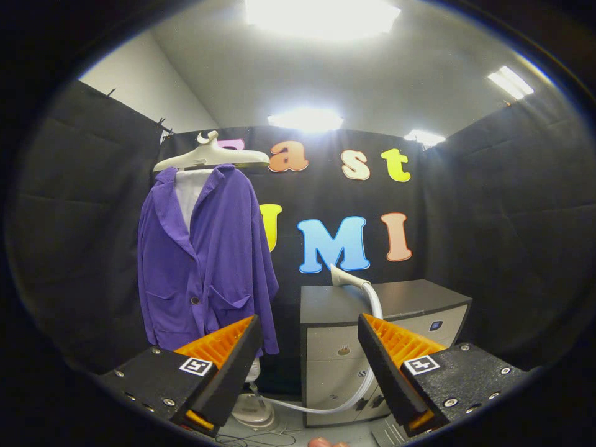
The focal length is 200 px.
Q1. What depth does the camera see the point at (151, 239) at? In centimeters, please.
A1. 45.0 centimetres

Q2. Range to the point at (334, 187)? In centimeters, please.
A2. 110.5 centimetres

Q3. Distance of the purple jacket located at (207, 254) relative to the point at (402, 207)? In centimeters, please.
A3. 104.6 centimetres

Q4. Which is farther from the spot the photo was taken from, the point at (457, 283) or the grey cabinet located at (403, 298)?
A4. The point at (457, 283)

Q5. ok so the point at (184, 327) and the point at (396, 138), which one is further away from the camera in this shot
A5. The point at (396, 138)

Q6. How distant is the point at (151, 239) from the grey cabinet located at (403, 298)? In centimeters, please.
A6. 74.9 centimetres

